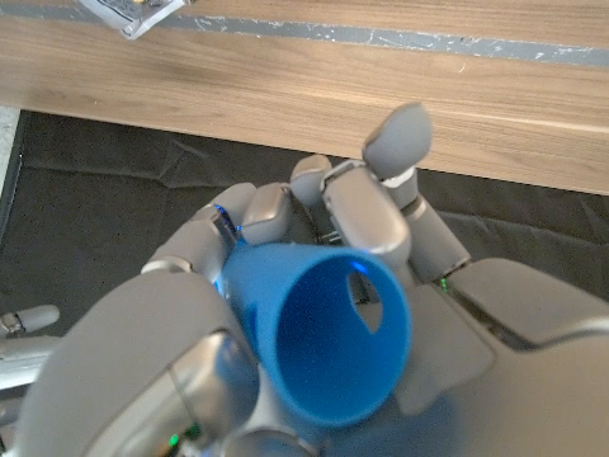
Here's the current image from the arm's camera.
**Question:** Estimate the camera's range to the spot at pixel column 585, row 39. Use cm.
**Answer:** I'd say 23.3 centimetres.

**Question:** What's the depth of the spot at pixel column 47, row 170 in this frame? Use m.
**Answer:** About 0.646 metres.

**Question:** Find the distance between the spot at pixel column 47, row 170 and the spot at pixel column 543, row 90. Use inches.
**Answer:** It's about 35.3 inches.

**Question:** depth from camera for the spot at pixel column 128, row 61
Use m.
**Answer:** Somewhere near 0.394 metres.

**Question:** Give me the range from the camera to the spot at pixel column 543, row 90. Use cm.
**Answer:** Depth: 29.1 centimetres.

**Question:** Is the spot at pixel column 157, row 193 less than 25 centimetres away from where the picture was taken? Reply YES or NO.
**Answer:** NO

